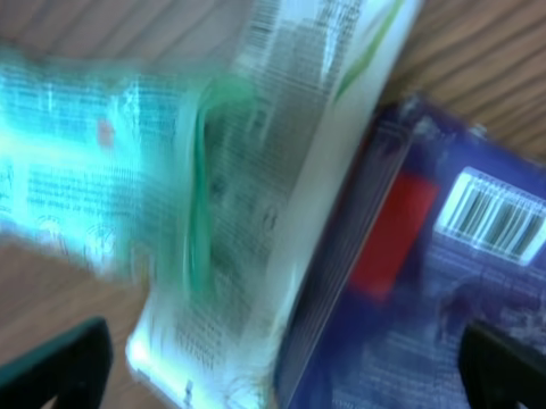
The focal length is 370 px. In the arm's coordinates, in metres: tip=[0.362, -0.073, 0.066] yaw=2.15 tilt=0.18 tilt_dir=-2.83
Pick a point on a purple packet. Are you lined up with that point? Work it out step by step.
Purple packet: at (491, 261)
Going straight down, the gripper lands at: (278, 278)
Offset right in the image: about 0.066 m
Offset up in the image: about 0.012 m
Image right, in the arm's axes = (cos(yaw), sin(yaw)) = (cos(2.15), sin(2.15)) = (-0.547, 0.837)
Image up, in the arm's axes = (-sin(yaw), cos(yaw)) = (-0.837, -0.547)
Move = offset right * image right + offset up * image up = 0.066 * (-0.547, 0.837) + 0.012 * (-0.837, -0.547) = (-0.046, 0.049) m
Goal = tip + move = (0.362, -0.073) + (-0.046, 0.049) = (0.316, -0.024) m
Distance to move = sqrt((-0.046)^2 + 0.049^2) = 0.067 m
Lined up (within 0.02 m)? 0.067 >= 0.02, so no
